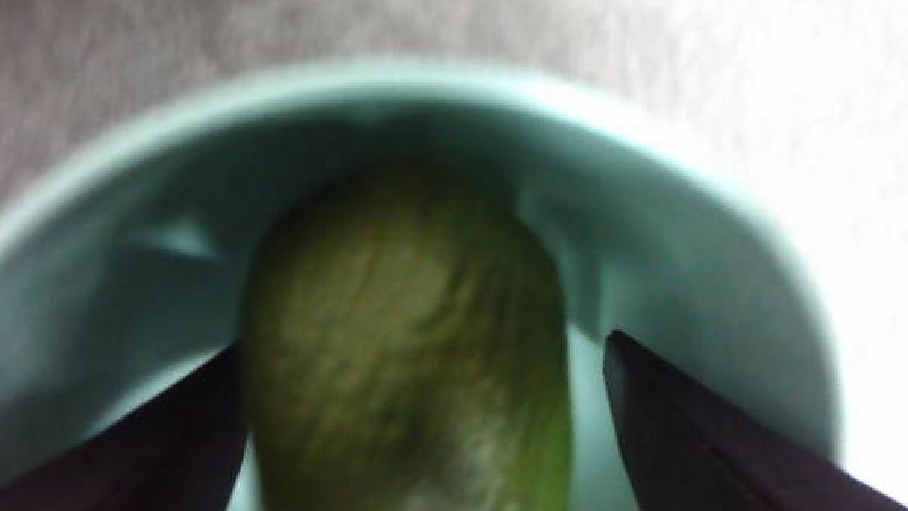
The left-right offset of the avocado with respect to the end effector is 0.004 m left.
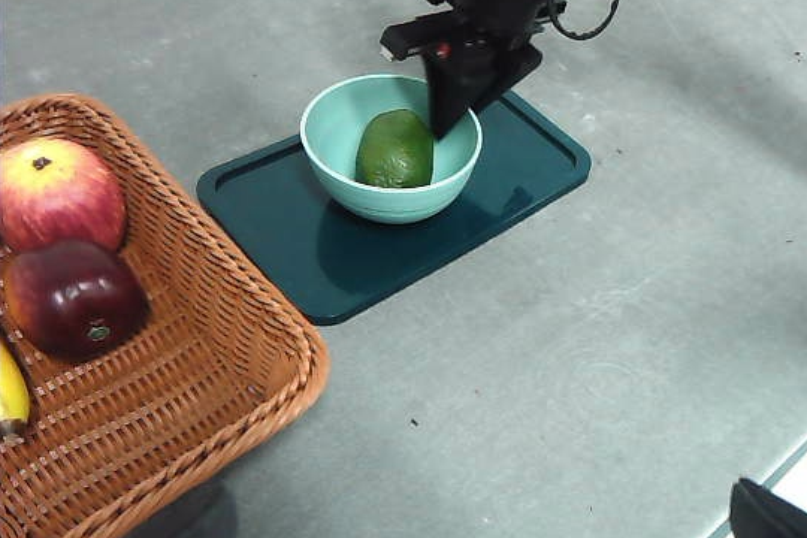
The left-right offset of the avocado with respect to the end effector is 0.062 m left.
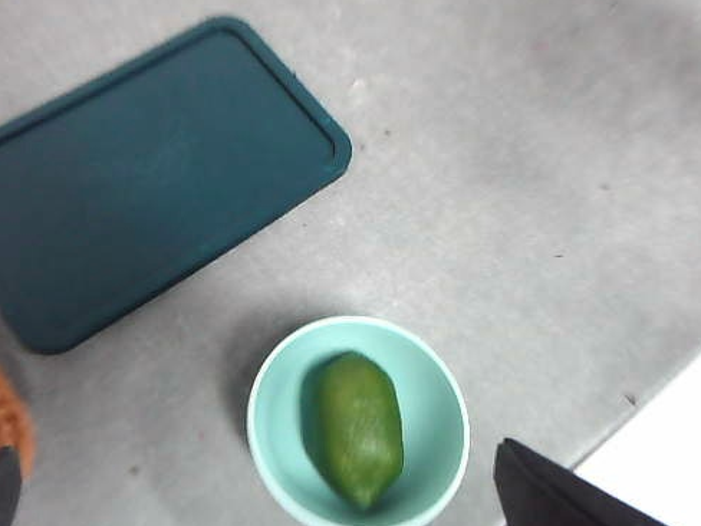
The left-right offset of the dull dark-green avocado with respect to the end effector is 0.050 m right.
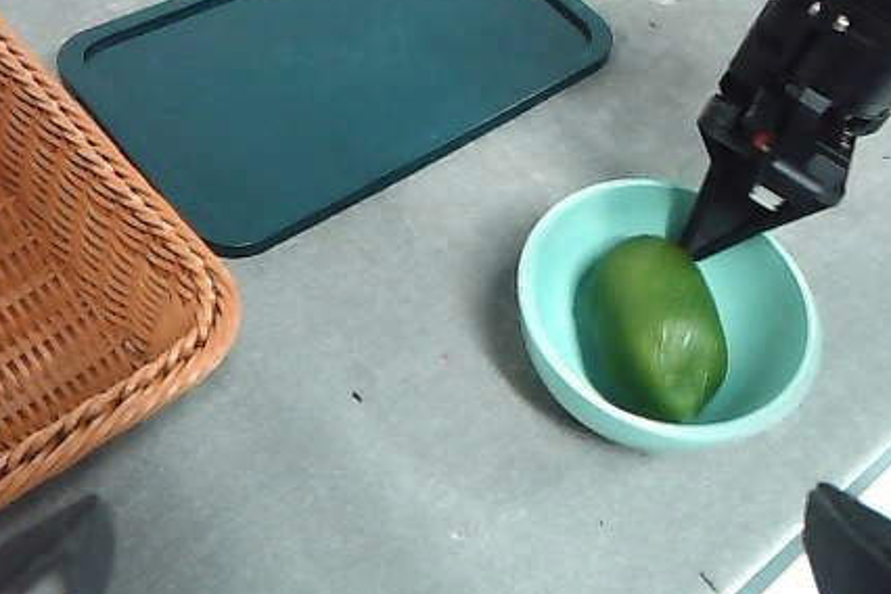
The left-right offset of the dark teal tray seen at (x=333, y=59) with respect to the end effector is 0.070 m left.
